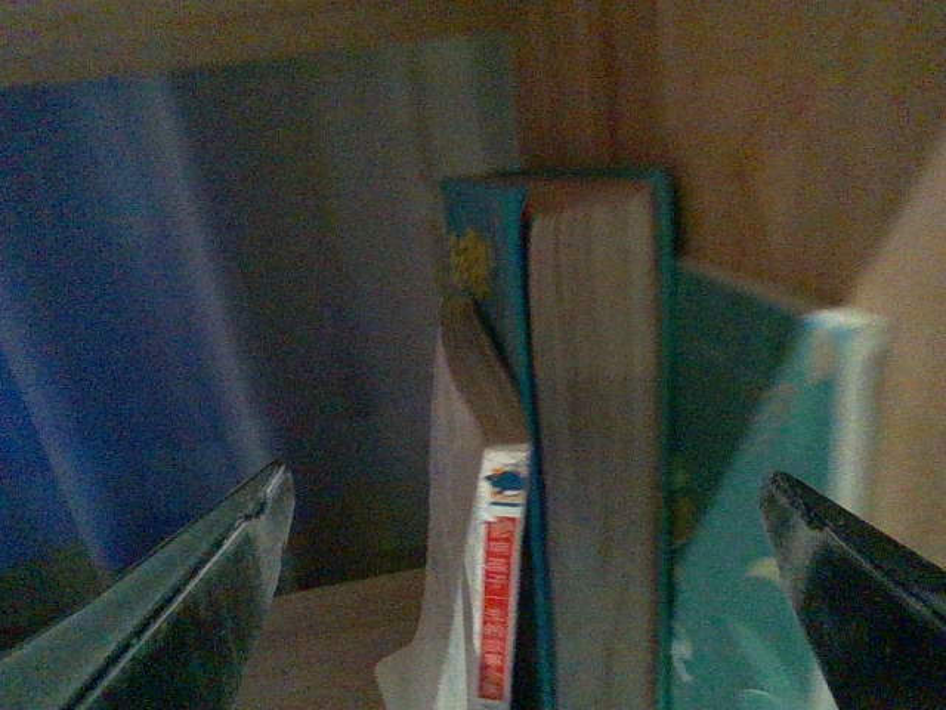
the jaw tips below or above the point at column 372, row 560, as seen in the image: above
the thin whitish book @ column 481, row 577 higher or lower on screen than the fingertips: lower
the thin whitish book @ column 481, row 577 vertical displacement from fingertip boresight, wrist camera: 0.096 m down
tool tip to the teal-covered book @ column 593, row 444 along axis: 0.084 m
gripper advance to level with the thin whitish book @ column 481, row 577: 0.061 m
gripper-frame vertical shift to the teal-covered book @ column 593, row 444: 0.056 m down
